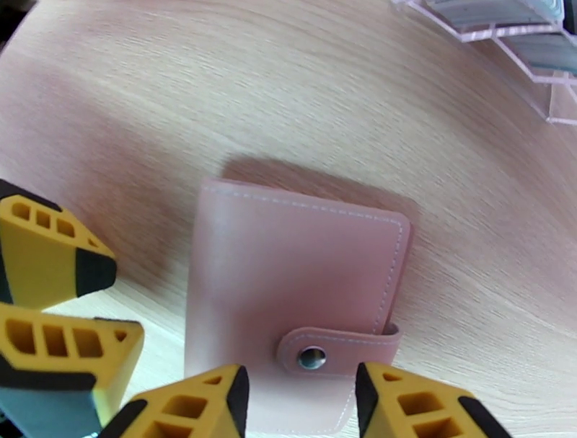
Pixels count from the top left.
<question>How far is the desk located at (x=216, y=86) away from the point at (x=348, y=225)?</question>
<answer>7.1 centimetres.</answer>
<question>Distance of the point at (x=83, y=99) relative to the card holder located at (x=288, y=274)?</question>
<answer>12.3 centimetres.</answer>
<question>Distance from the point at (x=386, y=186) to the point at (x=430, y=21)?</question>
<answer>7.7 centimetres.</answer>
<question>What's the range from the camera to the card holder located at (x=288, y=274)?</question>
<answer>9.6 centimetres.</answer>
